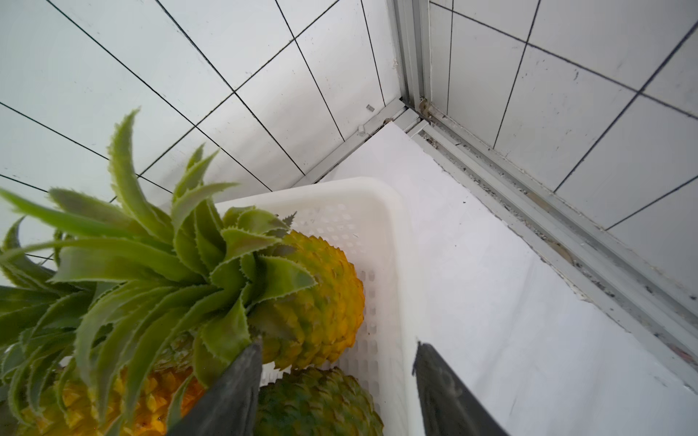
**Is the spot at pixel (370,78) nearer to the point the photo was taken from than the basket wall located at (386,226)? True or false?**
False

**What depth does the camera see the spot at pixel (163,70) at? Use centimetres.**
About 20.5 centimetres

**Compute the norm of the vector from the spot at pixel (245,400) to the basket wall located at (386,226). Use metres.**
About 0.133 metres

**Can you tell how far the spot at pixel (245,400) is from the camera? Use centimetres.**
About 6.8 centimetres

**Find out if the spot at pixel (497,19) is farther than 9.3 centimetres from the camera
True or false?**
True

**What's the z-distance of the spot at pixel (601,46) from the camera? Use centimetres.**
About 15.1 centimetres

